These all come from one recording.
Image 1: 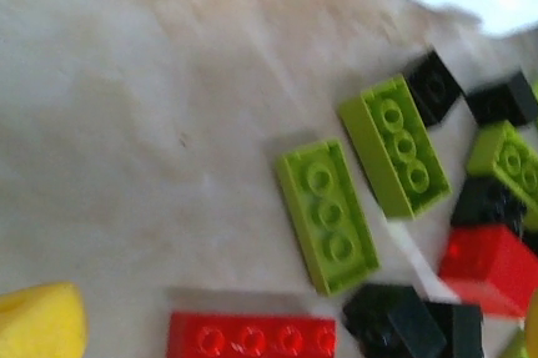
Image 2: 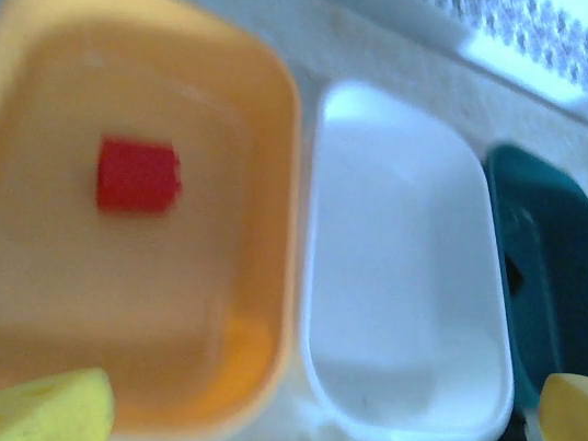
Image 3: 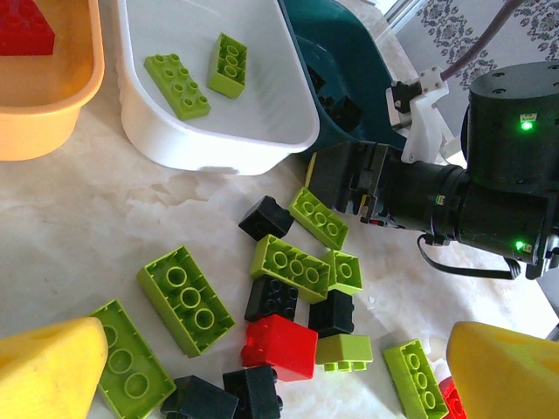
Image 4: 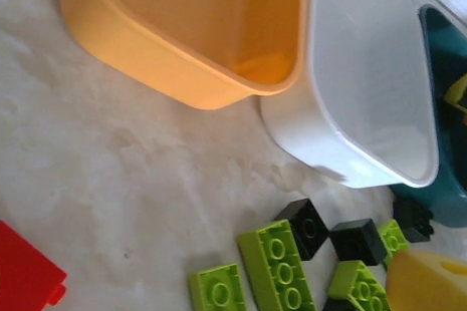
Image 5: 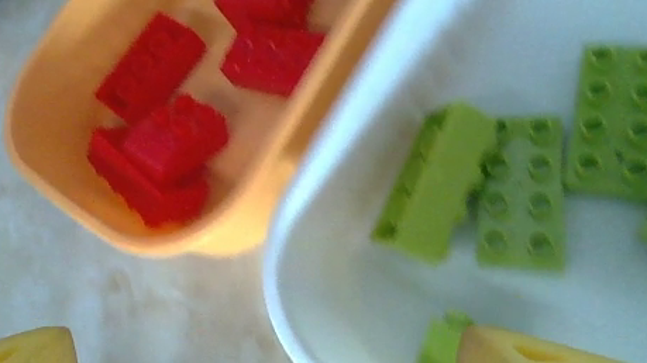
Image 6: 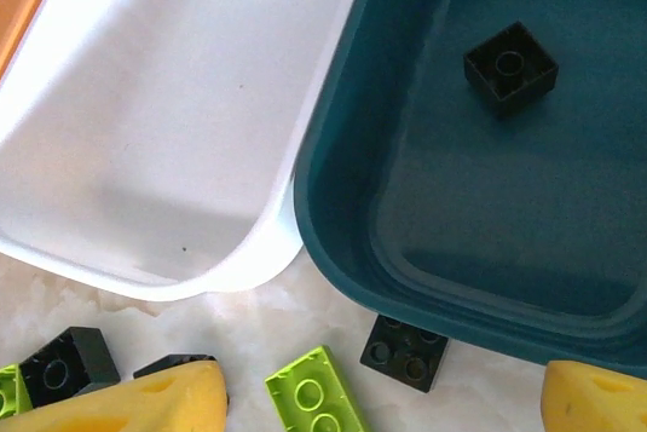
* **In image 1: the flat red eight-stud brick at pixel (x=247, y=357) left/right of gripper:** left
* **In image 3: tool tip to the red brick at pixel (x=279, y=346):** 0.141 metres
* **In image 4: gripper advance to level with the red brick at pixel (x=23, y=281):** 0.053 metres
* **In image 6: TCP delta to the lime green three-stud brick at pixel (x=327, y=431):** left: 0.023 metres, down: 0.103 metres and forward: 0.072 metres
